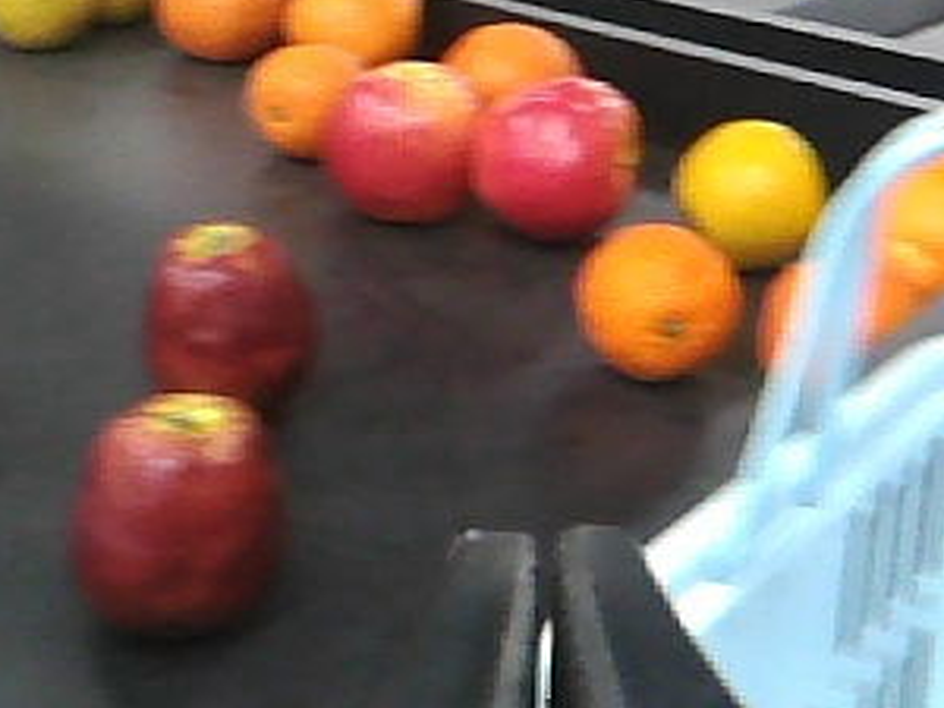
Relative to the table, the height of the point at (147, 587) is 3.7 cm.
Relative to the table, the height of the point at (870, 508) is 12.7 cm.
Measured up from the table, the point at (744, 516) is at 15.0 cm.
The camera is 34.7 cm above the table.
